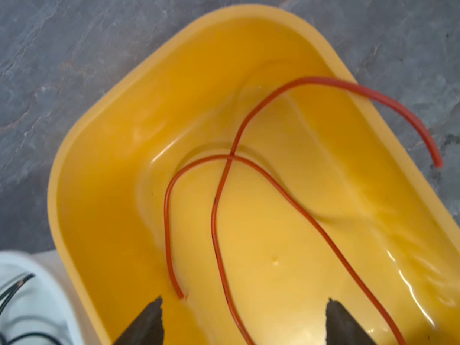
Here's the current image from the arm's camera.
Prompt: Must the end effector translate rightward to align with the yellow tub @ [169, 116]?
a) No b) Yes
Response: a) No

Prompt: In the wrist camera, up or down from the end effector centerline, how far is the yellow tub?
a) 4.5 cm down b) 4.5 cm up
Response: b) 4.5 cm up

